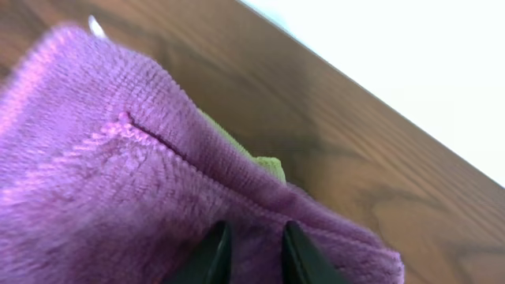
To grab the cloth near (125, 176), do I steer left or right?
left
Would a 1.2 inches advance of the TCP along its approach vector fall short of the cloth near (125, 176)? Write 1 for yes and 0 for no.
0
